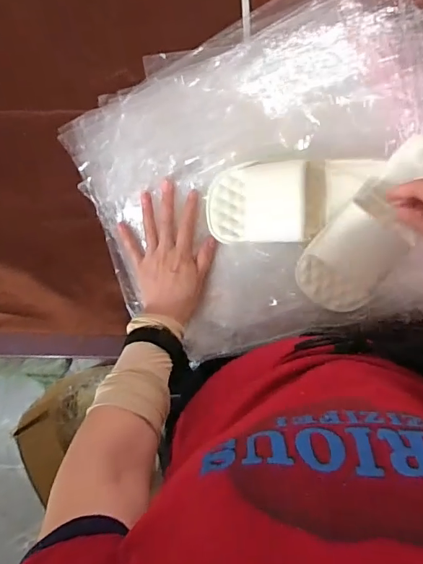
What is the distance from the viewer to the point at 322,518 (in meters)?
0.239

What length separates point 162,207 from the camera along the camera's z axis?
0.582m

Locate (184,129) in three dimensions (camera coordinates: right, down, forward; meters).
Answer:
(-0.033, -0.189, 0.566)

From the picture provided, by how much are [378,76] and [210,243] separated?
0.901 ft

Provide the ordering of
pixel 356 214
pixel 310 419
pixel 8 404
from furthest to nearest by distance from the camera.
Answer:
pixel 8 404 → pixel 356 214 → pixel 310 419

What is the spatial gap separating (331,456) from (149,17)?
22.57 inches

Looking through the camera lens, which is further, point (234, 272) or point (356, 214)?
point (234, 272)

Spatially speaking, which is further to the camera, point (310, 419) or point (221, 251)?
point (221, 251)

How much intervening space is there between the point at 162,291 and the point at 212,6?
37.4cm

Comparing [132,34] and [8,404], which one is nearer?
[132,34]

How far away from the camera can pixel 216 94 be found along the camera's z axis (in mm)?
554

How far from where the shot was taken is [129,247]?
1.959 feet

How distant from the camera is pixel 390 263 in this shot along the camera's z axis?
52.9cm

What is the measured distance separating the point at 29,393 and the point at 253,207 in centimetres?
120.0

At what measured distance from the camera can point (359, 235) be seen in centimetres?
52.2

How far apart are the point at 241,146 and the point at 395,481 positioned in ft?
1.417

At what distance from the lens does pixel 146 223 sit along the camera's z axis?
1.916 feet

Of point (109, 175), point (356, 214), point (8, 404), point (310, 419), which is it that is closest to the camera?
point (310, 419)

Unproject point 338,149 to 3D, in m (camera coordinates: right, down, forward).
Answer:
(0.155, -0.161, 0.552)

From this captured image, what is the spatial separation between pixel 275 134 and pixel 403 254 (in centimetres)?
21.2

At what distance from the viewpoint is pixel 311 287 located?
53.7cm

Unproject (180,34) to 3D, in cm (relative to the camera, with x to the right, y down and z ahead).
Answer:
(-4.1, -32.3, 59.9)

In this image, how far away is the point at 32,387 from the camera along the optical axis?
55.79 inches
